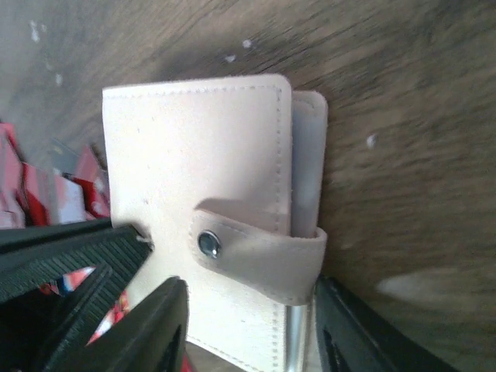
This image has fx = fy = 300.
From the hand camera's perspective, the card holder at (209, 167) is offset from the gripper centerline by 1.4 in up.
In this image, the card holder at (209, 167) sits on the gripper's left.
The camera sees the card holder at (209, 167) at a depth of 3.7 in.
